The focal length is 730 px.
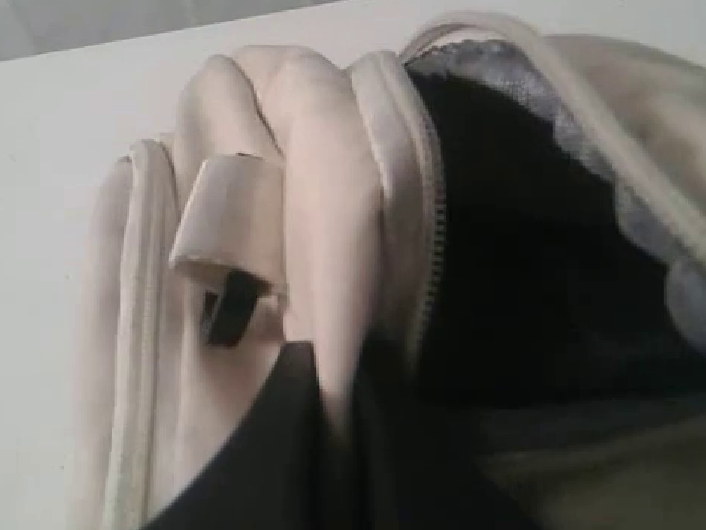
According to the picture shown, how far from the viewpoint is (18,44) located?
0.701m

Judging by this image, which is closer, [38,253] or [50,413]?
[50,413]

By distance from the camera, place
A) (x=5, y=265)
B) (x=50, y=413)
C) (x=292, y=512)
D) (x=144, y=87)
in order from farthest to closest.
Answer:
1. (x=144, y=87)
2. (x=5, y=265)
3. (x=50, y=413)
4. (x=292, y=512)

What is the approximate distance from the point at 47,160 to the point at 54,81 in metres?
0.119

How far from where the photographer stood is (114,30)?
70.6 cm

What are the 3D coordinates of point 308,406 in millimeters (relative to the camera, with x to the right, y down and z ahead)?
(-6, 18, 96)

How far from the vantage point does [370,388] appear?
0.328 ft

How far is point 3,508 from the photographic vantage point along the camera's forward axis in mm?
351

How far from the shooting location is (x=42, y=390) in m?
0.394

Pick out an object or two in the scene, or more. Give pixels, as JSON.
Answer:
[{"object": "zipper", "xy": [433, 220]}, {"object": "black D-ring", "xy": [228, 309]}]

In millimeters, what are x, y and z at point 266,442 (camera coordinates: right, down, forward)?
(-10, 20, 87)

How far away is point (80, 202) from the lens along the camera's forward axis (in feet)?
1.638

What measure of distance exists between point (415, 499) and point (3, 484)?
341 mm

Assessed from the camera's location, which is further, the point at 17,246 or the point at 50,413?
the point at 17,246

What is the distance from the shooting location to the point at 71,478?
358mm

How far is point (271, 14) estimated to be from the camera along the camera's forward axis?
0.664 meters

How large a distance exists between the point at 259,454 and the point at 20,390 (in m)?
0.356

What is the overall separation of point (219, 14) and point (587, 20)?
34.6cm
